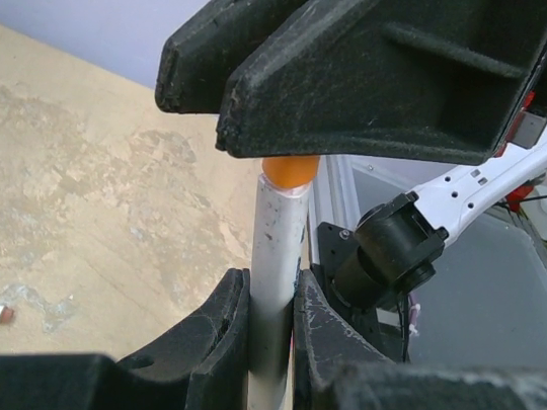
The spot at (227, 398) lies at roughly 82 mm from the camera.
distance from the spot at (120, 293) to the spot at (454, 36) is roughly 371 mm
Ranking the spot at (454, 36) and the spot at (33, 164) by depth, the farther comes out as the spot at (33, 164).
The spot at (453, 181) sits 420 mm from the camera.
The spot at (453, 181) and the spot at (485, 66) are 348 mm apart.
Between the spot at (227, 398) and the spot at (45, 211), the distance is 394 mm.
